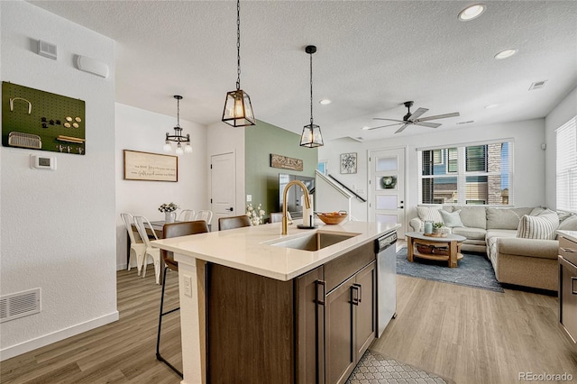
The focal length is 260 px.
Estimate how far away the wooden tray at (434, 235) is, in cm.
421.5
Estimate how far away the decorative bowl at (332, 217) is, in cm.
242.2
